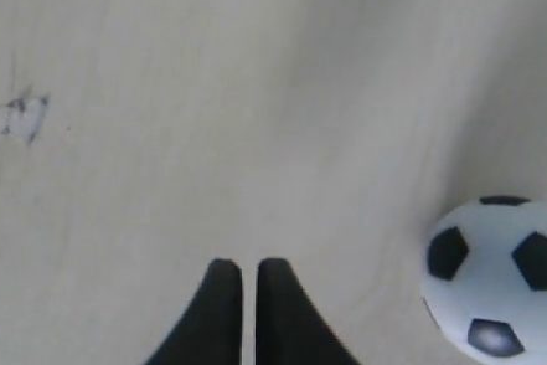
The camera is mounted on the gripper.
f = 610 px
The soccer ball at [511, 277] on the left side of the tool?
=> no
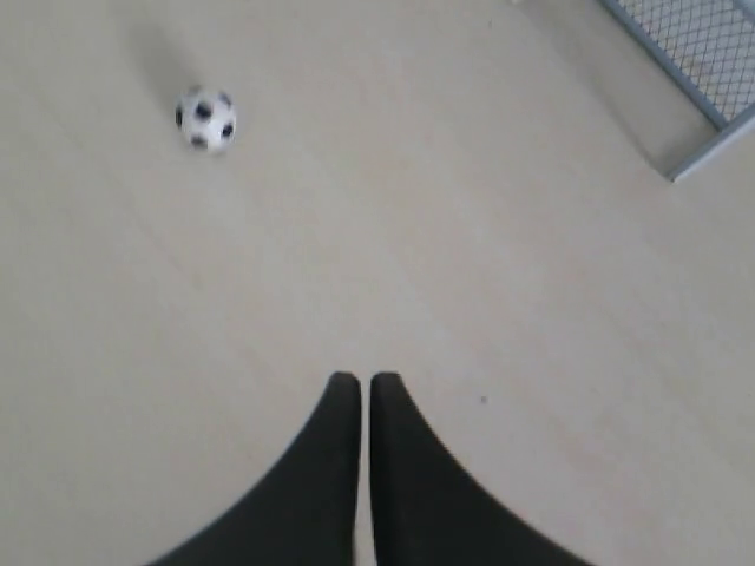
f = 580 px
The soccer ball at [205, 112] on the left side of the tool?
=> yes
